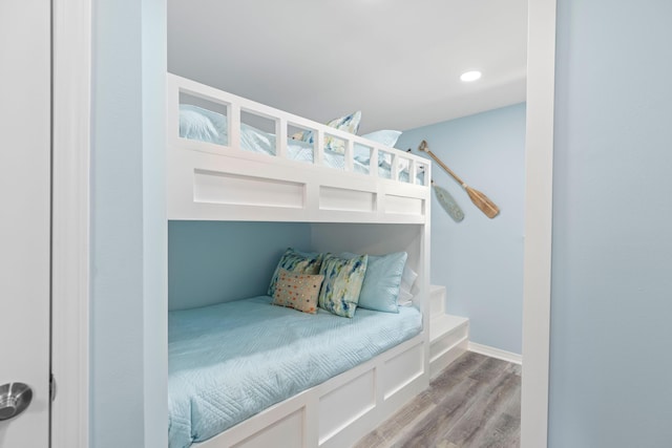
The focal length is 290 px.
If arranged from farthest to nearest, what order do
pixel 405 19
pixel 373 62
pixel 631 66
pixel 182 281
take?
pixel 182 281, pixel 373 62, pixel 405 19, pixel 631 66

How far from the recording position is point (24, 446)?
23.8 inches

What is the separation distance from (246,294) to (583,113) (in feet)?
8.61

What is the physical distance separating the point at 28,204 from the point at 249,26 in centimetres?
145

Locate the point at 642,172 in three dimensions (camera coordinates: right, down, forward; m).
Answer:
(0.67, -0.11, 0.64)

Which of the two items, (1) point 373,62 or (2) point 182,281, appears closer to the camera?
(1) point 373,62

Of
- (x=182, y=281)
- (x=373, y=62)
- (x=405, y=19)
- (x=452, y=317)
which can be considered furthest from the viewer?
(x=452, y=317)

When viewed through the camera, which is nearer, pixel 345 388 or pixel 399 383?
pixel 345 388

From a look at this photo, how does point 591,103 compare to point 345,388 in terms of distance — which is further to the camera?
point 345,388

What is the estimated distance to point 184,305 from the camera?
2.32 metres

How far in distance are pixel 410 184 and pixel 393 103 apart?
908 mm

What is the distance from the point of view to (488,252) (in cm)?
290

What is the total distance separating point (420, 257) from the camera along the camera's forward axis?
7.62ft

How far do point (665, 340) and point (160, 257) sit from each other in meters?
1.20

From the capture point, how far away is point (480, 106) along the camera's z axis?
2.76 metres

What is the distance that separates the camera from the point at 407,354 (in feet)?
7.00

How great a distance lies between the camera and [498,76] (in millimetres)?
2184

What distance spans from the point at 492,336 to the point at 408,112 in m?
2.34

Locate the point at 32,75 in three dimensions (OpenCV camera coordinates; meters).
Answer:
(-0.64, -0.31, 0.62)

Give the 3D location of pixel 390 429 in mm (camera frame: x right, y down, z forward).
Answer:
(336, 1280, 1823)

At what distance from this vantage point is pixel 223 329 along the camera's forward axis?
180cm

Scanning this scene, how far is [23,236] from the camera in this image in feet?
2.01

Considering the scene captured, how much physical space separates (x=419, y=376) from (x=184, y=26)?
2743mm
